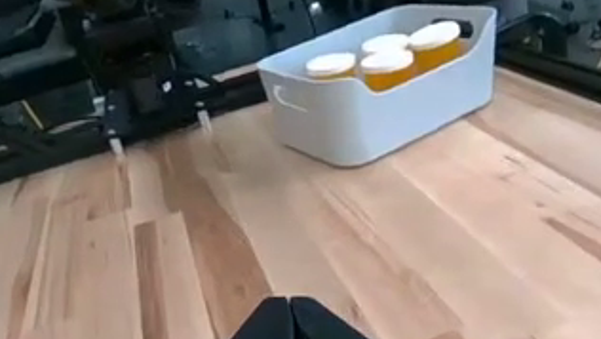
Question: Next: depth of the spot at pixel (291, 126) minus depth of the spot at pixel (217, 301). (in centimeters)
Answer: ~18.6 cm

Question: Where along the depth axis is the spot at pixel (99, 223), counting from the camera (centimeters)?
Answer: ~54.0 cm

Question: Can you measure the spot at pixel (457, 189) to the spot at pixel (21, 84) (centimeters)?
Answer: ~81.1 cm

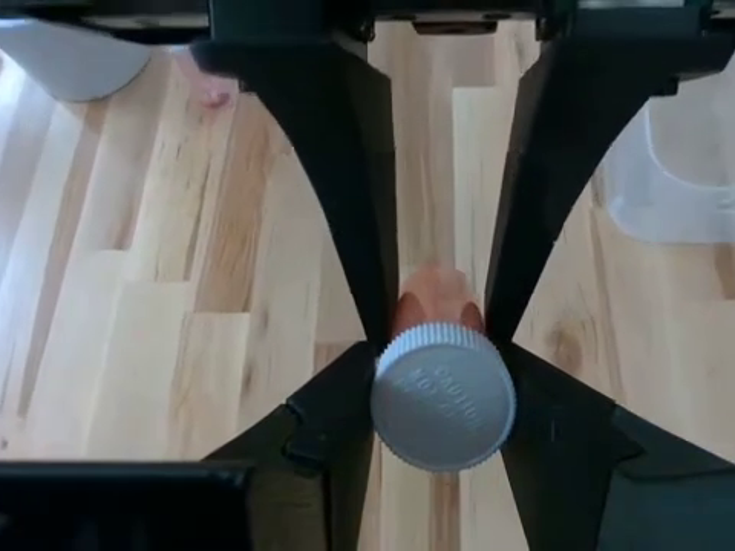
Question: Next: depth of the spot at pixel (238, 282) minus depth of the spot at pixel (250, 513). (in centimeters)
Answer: ~30.1 cm

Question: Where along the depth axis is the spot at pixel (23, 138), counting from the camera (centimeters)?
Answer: ~40.0 cm

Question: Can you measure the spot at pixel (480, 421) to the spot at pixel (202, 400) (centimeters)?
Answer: ~26.1 cm

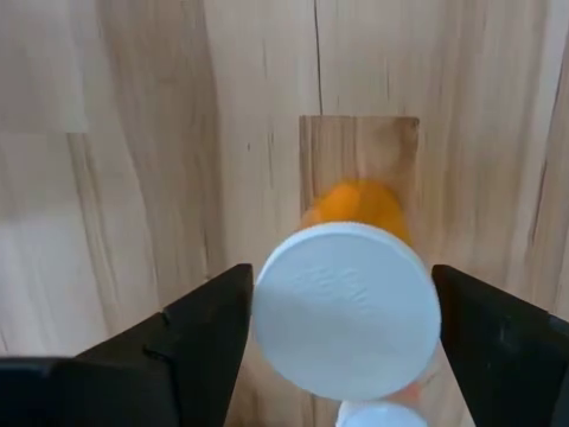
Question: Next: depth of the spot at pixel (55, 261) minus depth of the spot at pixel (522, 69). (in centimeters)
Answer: ~6.4 cm

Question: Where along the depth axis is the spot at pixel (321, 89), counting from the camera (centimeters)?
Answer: ~14.0 cm

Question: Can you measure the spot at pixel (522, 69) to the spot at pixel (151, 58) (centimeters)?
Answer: ~13.4 cm

